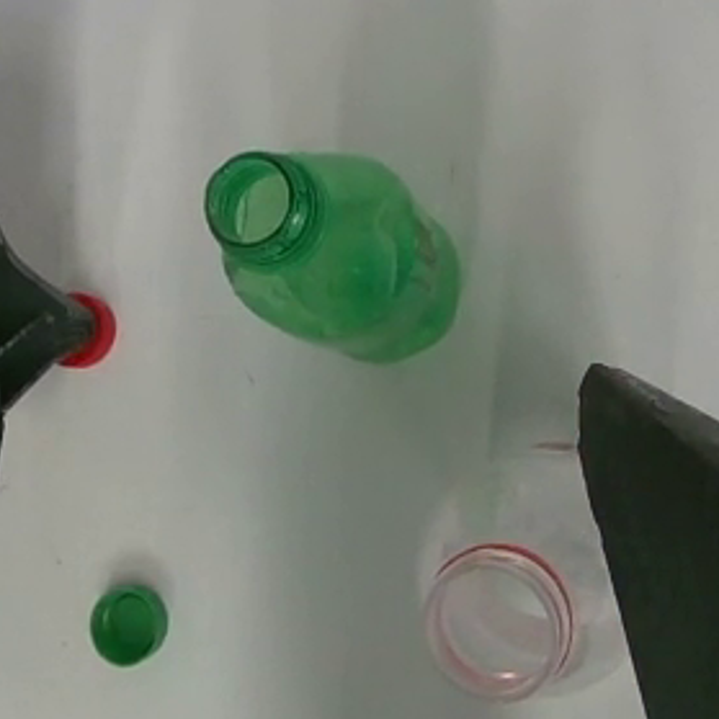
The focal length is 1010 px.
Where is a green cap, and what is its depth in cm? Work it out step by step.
Position in the image: (130, 614)
Edges: (128, 586), (128, 666)
Size in the image = 666 - 586 = 80 px
True size ≈ 3.1 cm
Depth = focal length · true size / size in the image = 1010 · 3.1 / 80 = 39.1 cm
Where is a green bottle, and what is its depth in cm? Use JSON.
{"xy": [336, 253], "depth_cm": 27.4}
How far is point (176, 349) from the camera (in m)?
0.433
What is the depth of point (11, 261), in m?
0.369
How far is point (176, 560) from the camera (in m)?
0.417
